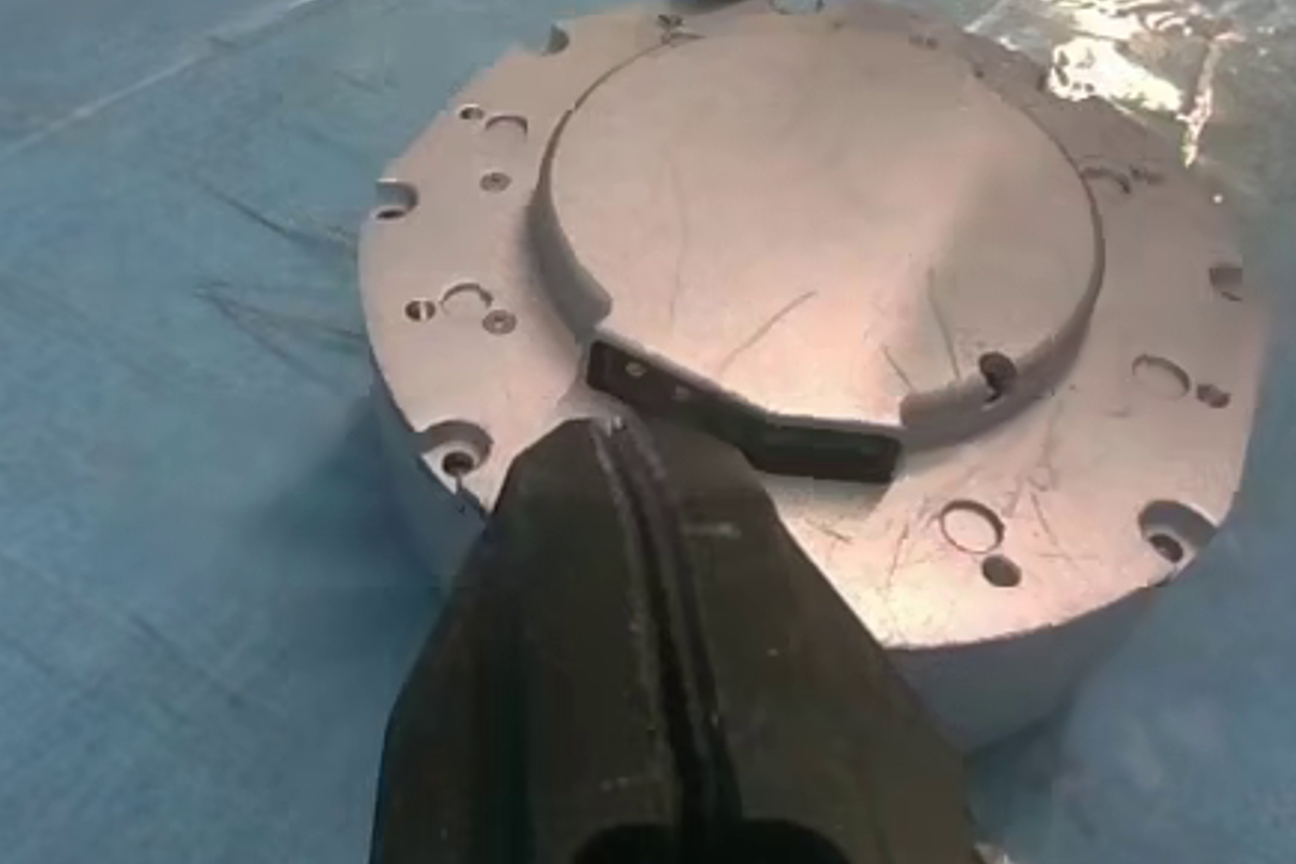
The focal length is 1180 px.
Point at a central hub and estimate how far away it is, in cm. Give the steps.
Position in the image: (808, 221)
Edge pixels: (547, 169), (1099, 279)
Apparent span = sqrt((1099 - 547)^2 + (279 - 169)^2) = 563 px
Physical span: about 5.8 cm
Depth = focal length * physical span / apparent span = 1180 * 5.8 / 563 = 12.2 cm
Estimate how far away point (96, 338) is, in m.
0.17
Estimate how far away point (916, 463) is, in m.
0.11
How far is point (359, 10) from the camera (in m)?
0.25
